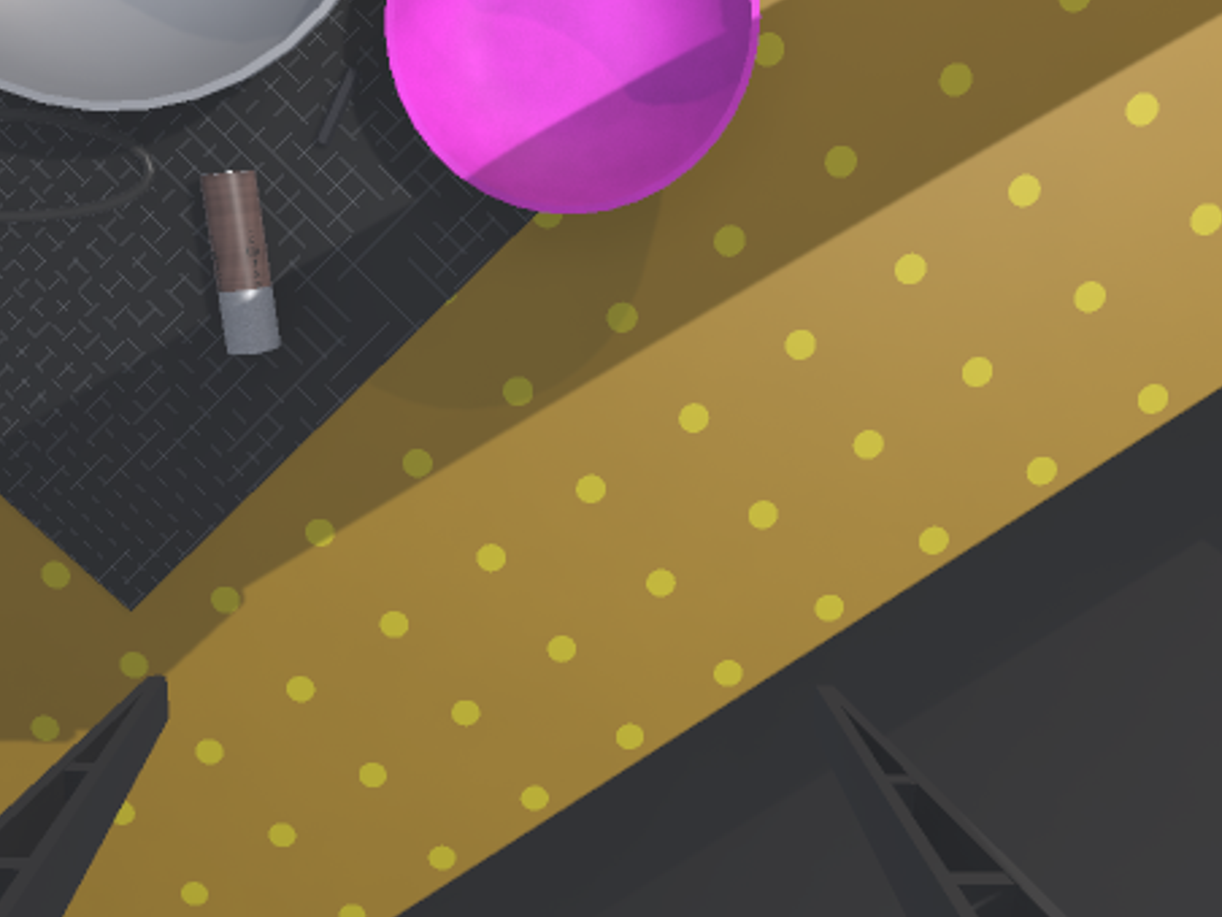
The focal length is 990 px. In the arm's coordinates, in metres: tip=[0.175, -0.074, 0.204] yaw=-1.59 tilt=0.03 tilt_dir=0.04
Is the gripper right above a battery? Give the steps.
Battery: pixel (241, 261)
Where the gripper would land: (495, 379)
Gap right in the image ≈ -0.098 m
Gap up in the image ≈ 0.050 m
Image right, in the arm's axes = (cos(yaw), sin(yaw)) = (cos(-1.59), sin(-1.59)) = (-0.019, -1.000)
Image up, in the arm's axes = (-sin(yaw), cos(yaw)) = (1.000, -0.019)
Move = gap right × image right + gap up × image up = -0.098 × (-0.019, -1.000) + 0.050 × (1.000, -0.019) = (0.052, 0.097) m
Goal = tip + move = (0.175, -0.074) + (0.052, 0.097) = (0.227, 0.023) m
Length of the move = √(0.052² + 0.097²) = 0.110 m
Lined up (within 0.02 m)? 0.110 ≥ 0.02, so no
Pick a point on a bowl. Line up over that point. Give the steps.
Bowl: pixel (571, 17)
Where the gripper would land: (495, 379)
Gap right in the image ≈ 0.027 m
Gap up in the image ≈ 0.143 m
Image right, in the arm's axes = (cos(yaw), sin(yaw)) = (cos(-1.59), sin(-1.59)) = (-0.019, -1.000)
Image up, in the arm's axes = (-sin(yaw), cos(yaw)) = (1.000, -0.019)
Move = gap right × image right + gap up × image up = 0.027 × (-0.019, -1.000) + 0.143 × (1.000, -0.019) = (0.142, -0.030) m
Goal = tip + move = (0.175, -0.074) + (0.142, -0.030) = (0.317, -0.104) m
Length of the move = √(0.142² + (-0.030)²) = 0.145 m
Lined up to begin with (within 0.02 m)? 0.145 ≥ 0.02, so no
